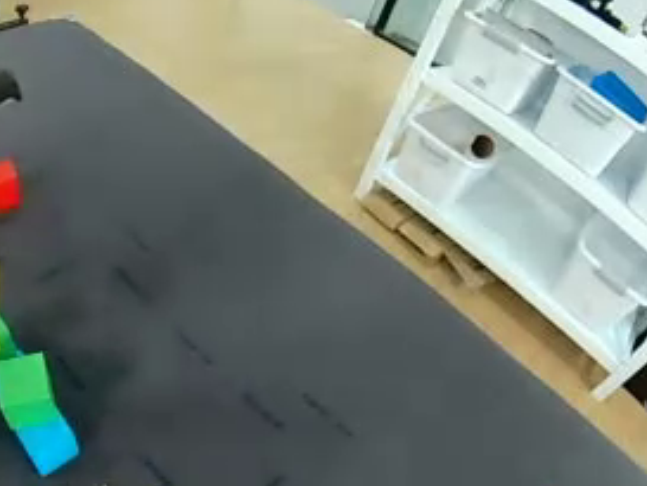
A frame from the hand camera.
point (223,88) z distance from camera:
2.187 m
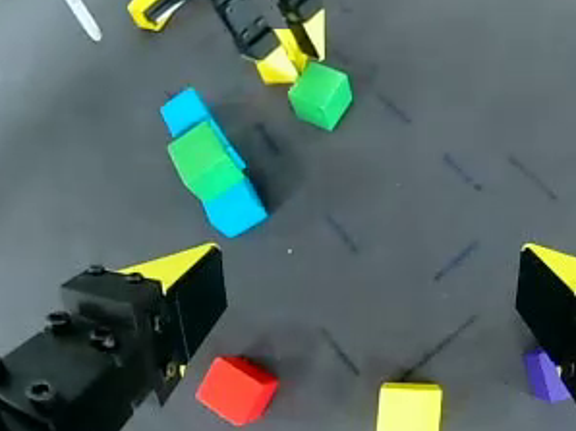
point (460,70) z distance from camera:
0.266 m
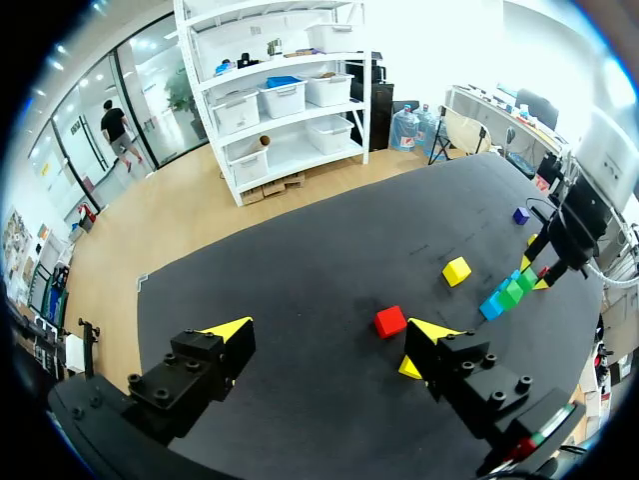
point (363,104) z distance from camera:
1.308 m
